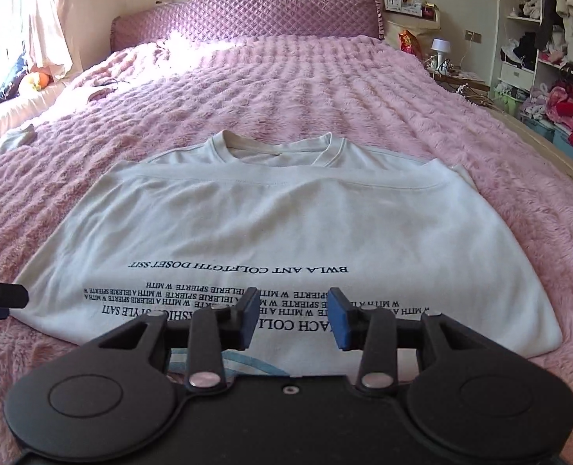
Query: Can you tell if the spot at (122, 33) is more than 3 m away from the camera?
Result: No.
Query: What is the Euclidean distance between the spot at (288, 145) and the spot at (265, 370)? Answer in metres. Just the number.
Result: 0.329
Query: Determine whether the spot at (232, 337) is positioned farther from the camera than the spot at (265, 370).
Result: No.
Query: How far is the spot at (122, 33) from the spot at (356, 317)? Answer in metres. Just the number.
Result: 2.455
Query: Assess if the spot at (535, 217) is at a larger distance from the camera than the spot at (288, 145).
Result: No.
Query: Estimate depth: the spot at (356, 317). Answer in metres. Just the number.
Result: 0.097
